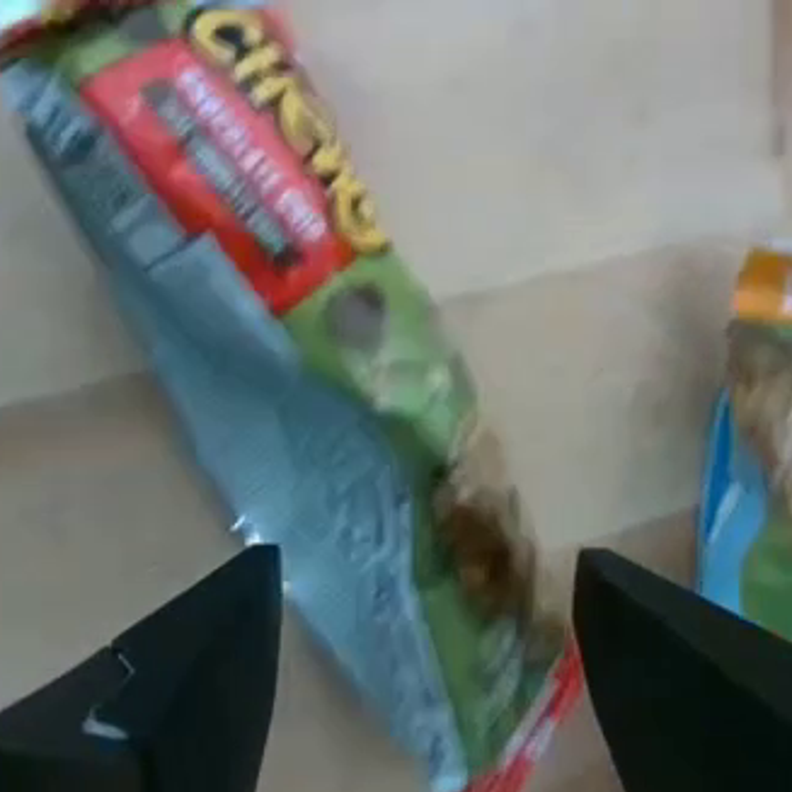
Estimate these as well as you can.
A grasp on the red label requires a jaw opening of about 14 mm.
From the viewpoint of this photo, the red label is 83 mm away.
The longest side of the red label is approximately 30 mm.
